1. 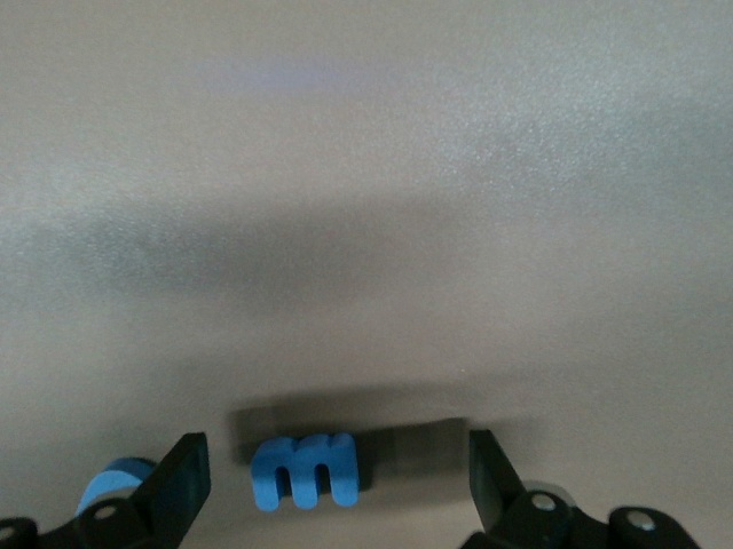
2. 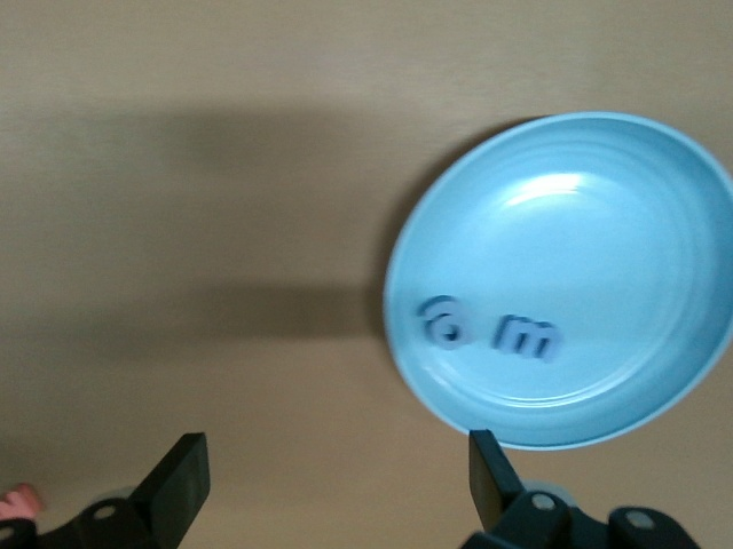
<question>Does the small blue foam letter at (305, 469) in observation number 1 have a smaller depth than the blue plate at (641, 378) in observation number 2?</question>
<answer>yes</answer>
